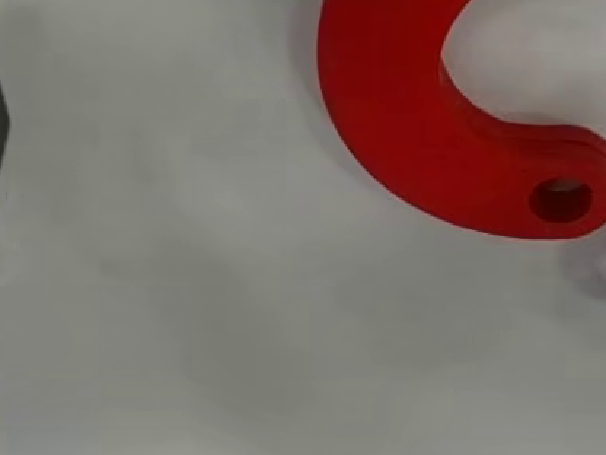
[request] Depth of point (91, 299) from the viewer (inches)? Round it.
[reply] About 8 in from the camera.
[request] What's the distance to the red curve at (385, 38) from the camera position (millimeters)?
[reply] It's 138 mm away.
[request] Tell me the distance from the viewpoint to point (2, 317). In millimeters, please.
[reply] Estimated at 213 mm.
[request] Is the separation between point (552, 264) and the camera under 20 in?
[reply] Yes
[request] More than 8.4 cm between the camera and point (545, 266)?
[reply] Yes
